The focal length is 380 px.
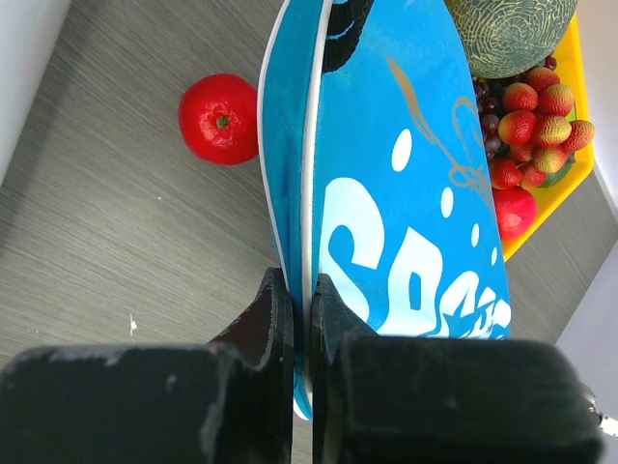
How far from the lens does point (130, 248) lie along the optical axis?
347 mm

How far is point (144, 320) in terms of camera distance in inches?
14.51

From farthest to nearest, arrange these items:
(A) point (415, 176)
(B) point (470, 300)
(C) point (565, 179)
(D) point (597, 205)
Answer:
(D) point (597, 205) → (C) point (565, 179) → (B) point (470, 300) → (A) point (415, 176)

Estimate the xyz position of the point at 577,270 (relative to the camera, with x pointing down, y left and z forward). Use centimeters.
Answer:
(7.5, -55.7, 77.9)

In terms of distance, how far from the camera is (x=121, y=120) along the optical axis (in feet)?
1.044

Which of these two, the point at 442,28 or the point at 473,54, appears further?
the point at 473,54

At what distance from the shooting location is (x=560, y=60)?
504 mm

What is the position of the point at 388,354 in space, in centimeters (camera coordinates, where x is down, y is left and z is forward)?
(1.1, -0.7, 3.6)

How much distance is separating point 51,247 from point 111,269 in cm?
5.0

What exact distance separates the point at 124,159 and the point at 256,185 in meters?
0.125

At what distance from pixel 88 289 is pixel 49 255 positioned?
0.043 m

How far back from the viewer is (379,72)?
0.527 ft

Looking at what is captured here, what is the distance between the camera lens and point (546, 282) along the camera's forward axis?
725 mm

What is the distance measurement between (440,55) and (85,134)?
27.7cm

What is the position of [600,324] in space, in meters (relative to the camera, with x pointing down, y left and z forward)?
(0.191, -0.615, 0.794)

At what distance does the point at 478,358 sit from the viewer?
0.119ft

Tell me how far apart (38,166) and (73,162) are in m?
0.025

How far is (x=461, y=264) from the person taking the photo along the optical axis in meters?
0.275

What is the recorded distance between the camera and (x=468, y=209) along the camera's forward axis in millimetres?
265

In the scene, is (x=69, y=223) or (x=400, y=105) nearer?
(x=400, y=105)

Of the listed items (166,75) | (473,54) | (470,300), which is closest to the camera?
(470,300)

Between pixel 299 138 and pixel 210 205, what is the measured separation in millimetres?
273

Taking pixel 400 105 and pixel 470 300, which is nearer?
pixel 400 105
